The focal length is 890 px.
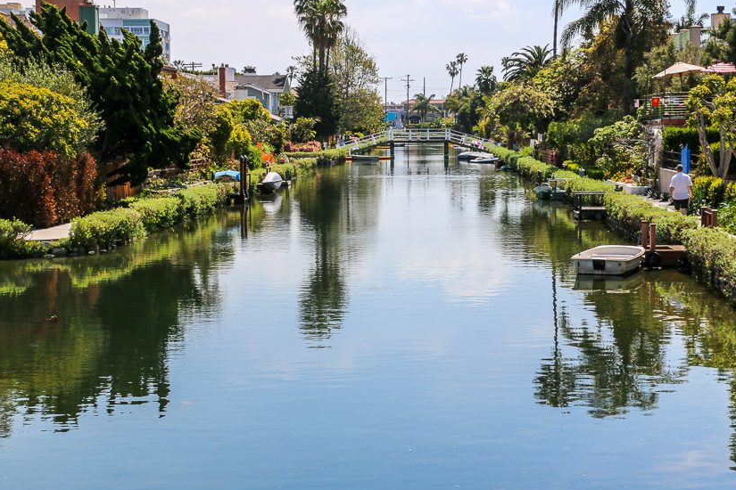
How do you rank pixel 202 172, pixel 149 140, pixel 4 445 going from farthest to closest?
pixel 202 172 → pixel 149 140 → pixel 4 445

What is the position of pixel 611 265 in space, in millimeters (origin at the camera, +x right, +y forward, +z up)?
(6185, 22472, -510)

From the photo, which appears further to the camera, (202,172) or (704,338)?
(202,172)

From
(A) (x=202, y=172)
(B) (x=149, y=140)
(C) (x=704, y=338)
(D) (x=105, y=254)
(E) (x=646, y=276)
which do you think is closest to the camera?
(C) (x=704, y=338)

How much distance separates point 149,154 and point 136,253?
6.92 metres

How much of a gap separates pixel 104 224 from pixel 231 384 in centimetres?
1580

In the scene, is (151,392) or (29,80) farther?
(29,80)

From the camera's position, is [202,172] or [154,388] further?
[202,172]

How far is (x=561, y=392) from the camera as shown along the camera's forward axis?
42.4ft

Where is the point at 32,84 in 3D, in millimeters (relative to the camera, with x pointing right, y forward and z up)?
(-10960, 29245, 5266)

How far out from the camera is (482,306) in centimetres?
1923

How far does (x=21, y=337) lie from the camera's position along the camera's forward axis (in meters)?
16.7

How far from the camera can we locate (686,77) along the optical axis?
51180mm

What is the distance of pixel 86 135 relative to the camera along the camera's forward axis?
3016 cm

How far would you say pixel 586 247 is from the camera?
28634mm

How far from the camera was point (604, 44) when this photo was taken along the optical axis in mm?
59272

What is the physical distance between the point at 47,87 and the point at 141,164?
16.2ft

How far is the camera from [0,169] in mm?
27176

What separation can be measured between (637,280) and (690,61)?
1615 inches

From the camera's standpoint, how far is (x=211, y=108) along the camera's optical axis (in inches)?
1941

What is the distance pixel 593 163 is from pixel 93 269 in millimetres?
33831

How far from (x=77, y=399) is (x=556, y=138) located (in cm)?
4787

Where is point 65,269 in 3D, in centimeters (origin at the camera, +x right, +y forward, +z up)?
(-822, 2441, -66)
